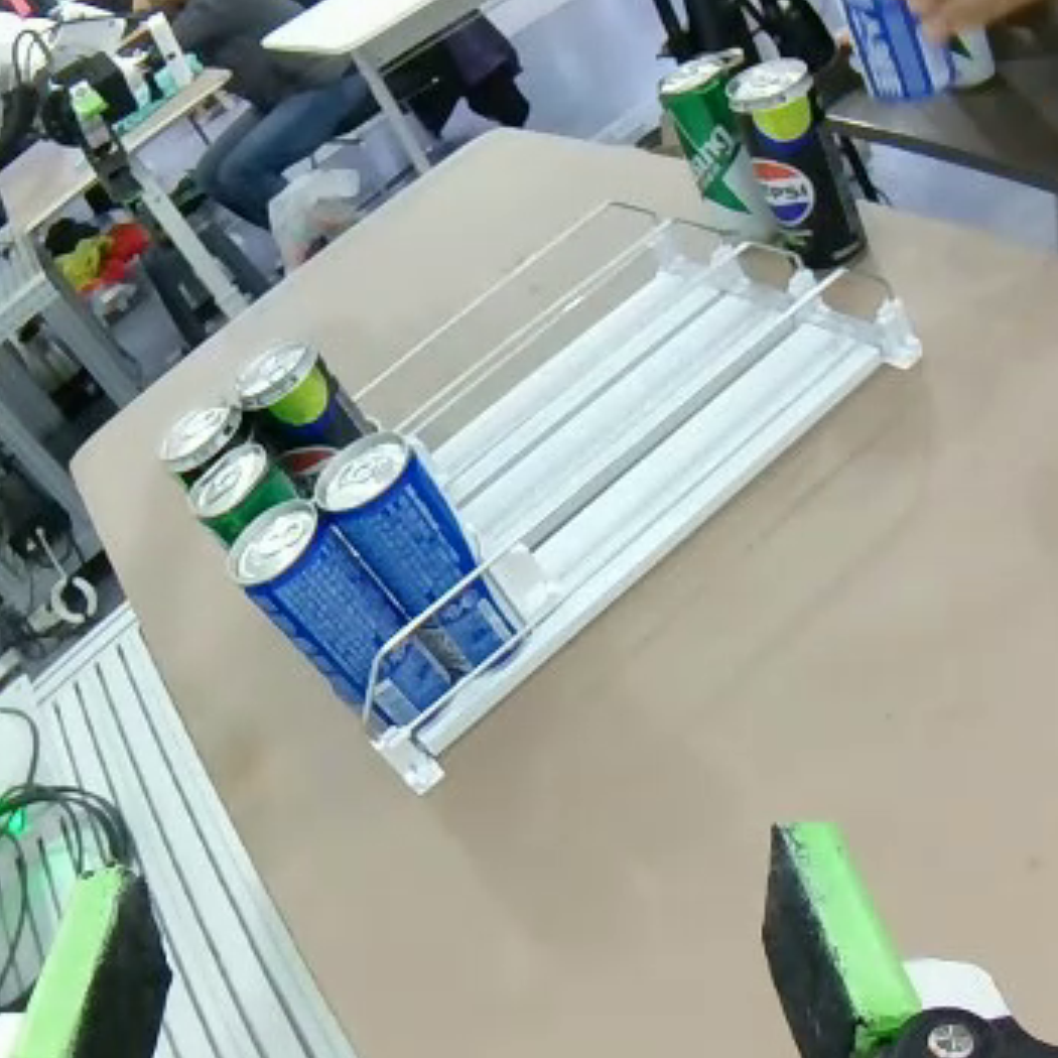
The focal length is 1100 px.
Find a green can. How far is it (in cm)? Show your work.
Location: (246, 482)
Edge pixels: (201, 516), (276, 465)
Span in the image = sqrt((276 - 201)^2 + (516 - 465)^2) = 91 px
Actual span: about 4.7 cm
Depth = focal length * actual span / span in the image = 1100 * 4.7 / 91 = 56.8 cm
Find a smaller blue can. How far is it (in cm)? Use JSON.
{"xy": [291, 563], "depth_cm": 49.1}
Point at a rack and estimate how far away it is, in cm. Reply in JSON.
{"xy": [587, 427], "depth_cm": 68.6}
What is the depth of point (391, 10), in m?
1.91
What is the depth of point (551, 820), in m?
0.51
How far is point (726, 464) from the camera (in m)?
0.61
